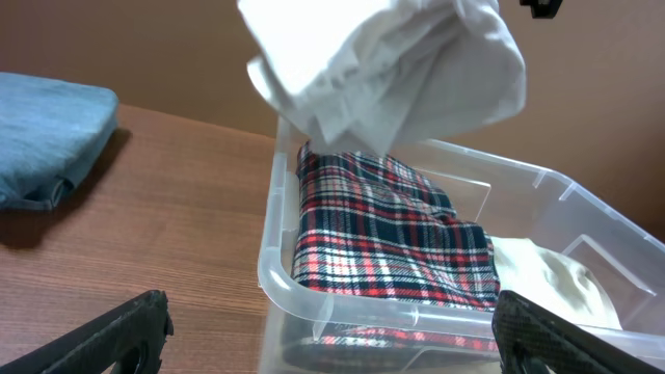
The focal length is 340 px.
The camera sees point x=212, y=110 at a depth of 56.9 cm.
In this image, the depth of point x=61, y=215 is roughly 32.0 cm.
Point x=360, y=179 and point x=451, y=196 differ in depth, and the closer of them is point x=360, y=179.
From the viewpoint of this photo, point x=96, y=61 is 51.1 cm away.
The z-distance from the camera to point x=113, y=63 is 51.5 cm.
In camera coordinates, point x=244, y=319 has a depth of 28.3 cm.
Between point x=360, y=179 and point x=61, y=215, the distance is 28.7 cm.
